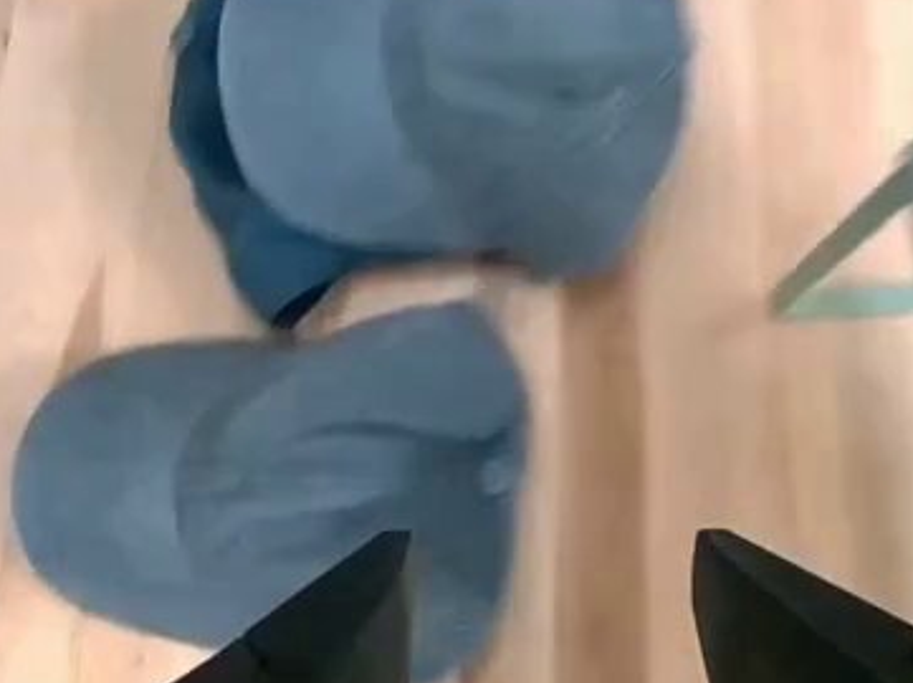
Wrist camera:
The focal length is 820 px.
**Were the photo reflected across its vertical midline, where would the grey hat at [228, 456] end up, right or left?**
Right

**To approach the brim at [335, 170] from its side facing away from the gripper, should you come in from the left or right, in the camera's view?**
Left

**Which side edge of the frame is the grey hat at [228, 456] closest to: left or right?**
Left

